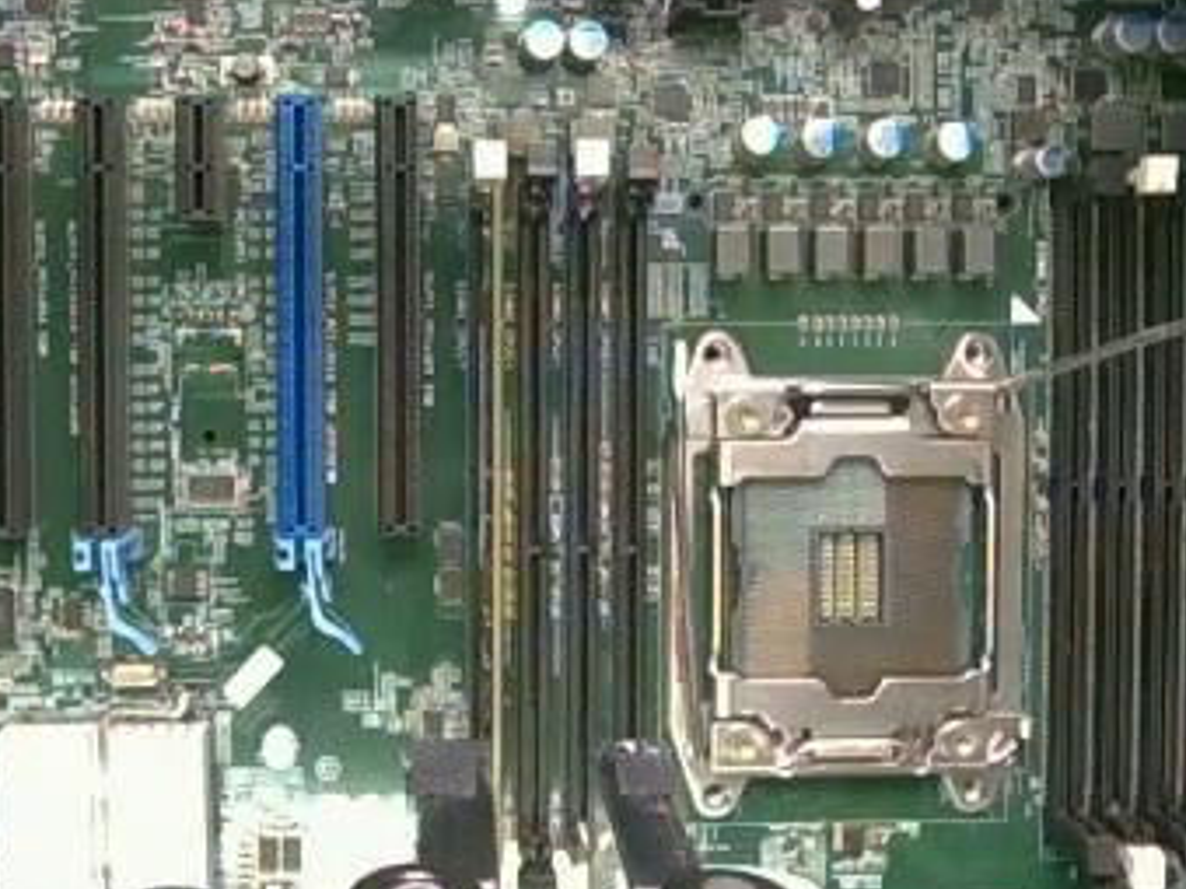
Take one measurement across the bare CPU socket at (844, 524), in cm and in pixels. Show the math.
Physical size ≈ 8.3 cm
Opposite edges: (844, 379), (844, 775)
Size in pixels = 775 - 379 = 396 px
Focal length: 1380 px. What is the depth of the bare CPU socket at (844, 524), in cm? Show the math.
Distance = focal length × physical size / size in pixels = 1380 × 8.3 / 396 = 28.9 cm
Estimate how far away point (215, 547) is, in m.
0.29
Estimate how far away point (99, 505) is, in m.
0.28
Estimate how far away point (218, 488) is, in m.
0.29
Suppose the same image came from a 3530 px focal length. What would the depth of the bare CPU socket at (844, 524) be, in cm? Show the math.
Distance = focal length × physical size / size in pixels = 3530 × 8.3 / 396 = 74.0 cm
